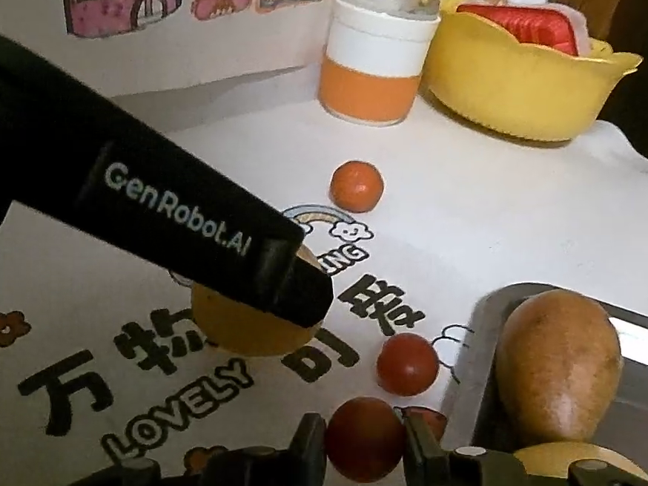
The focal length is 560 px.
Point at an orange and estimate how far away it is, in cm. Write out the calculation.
Position in the image: (356, 185)
Edges: (332, 176), (381, 196)
Apparent span = √((381 - 332)² + (196 - 176)²) = 53 px
Physical span ≈ 3.0 cm
Depth = focal length · physical span / apparent span = 560 · 3.0 / 53 = 31.7 cm
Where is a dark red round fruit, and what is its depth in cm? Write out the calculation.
Position in the image: (364, 455)
Edges: (365, 397), (365, 483)
Apparent span = 483 - 397 = 86 px
Physical span ≈ 2.1 cm
Depth = focal length · physical span / apparent span = 560 · 2.1 / 86 = 13.7 cm
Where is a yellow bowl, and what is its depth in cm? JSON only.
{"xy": [529, 88], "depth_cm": 40.7}
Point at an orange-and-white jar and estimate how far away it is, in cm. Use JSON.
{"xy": [374, 74], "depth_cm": 39.4}
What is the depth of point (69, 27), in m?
0.249
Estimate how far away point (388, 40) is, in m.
0.375
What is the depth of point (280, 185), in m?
0.325
